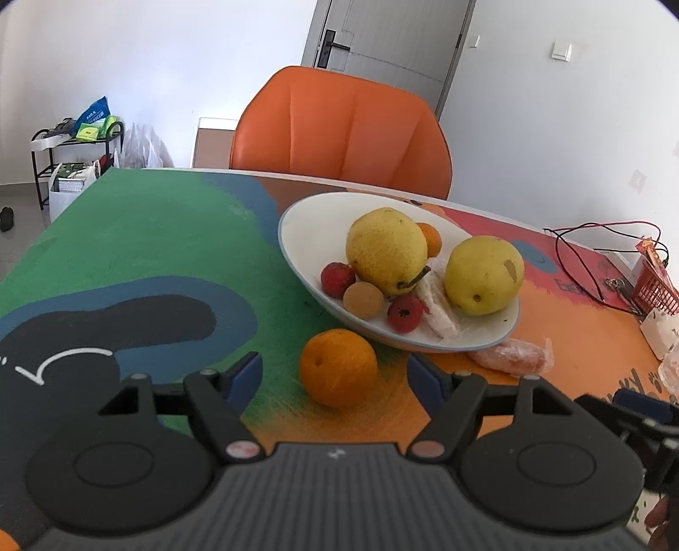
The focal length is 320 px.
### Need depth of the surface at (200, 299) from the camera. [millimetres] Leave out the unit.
204

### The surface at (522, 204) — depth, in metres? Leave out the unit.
1.08

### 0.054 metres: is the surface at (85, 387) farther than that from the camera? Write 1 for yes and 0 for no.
1

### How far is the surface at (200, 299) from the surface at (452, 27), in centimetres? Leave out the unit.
202

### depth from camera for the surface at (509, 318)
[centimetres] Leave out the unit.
21

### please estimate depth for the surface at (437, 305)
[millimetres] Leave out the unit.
214

